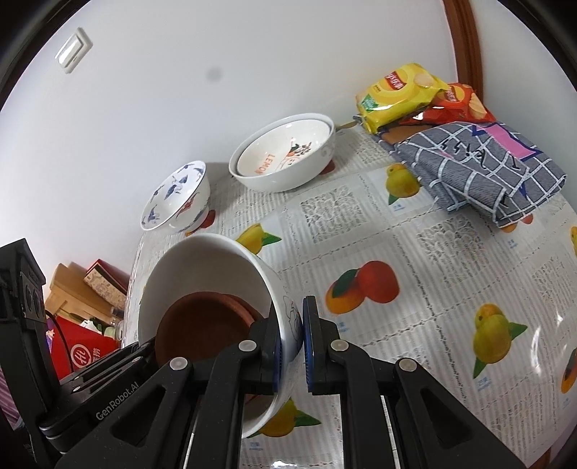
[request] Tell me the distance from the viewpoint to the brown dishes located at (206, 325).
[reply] 12.3 centimetres.
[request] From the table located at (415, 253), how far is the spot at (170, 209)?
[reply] 48.4 centimetres.
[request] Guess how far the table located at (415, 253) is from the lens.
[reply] 23.0 centimetres.
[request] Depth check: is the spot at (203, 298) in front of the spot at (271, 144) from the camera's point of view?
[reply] Yes.
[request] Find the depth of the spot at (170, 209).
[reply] 44.8 centimetres.
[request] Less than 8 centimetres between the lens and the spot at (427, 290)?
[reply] No.
